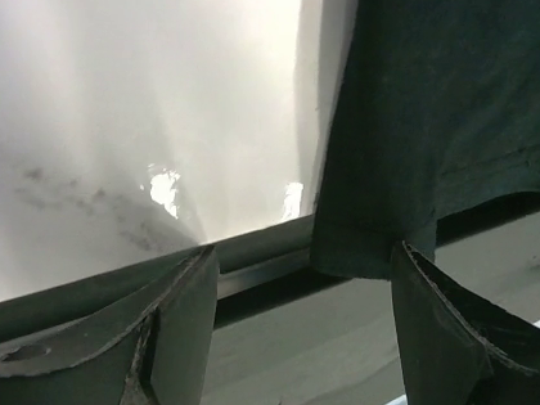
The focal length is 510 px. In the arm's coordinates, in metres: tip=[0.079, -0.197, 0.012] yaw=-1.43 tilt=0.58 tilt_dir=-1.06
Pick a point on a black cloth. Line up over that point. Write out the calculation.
Black cloth: pixel (529, 45)
Going straight down, the gripper lands at: (284, 240)
Offset right in the picture ≈ 0.079 m
Offset up in the picture ≈ 0.049 m
Picture right, in the arm's axes = (cos(yaw), sin(yaw)) = (cos(-1.43), sin(-1.43)) = (0.140, -0.990)
Picture up, in the arm's axes = (-sin(yaw), cos(yaw)) = (0.990, 0.140)
Move = offset right × picture right + offset up × picture up = 0.079 × (0.140, -0.990) + 0.049 × (0.990, 0.140) = (0.060, -0.071) m
New position = tip + move = (0.079, -0.197) + (0.060, -0.071) = (0.139, -0.268) m
Length of the move = √(0.060² + (-0.071)²) = 0.093 m
Already lined up (within 0.02 m)? 0.093 ≥ 0.02, so no
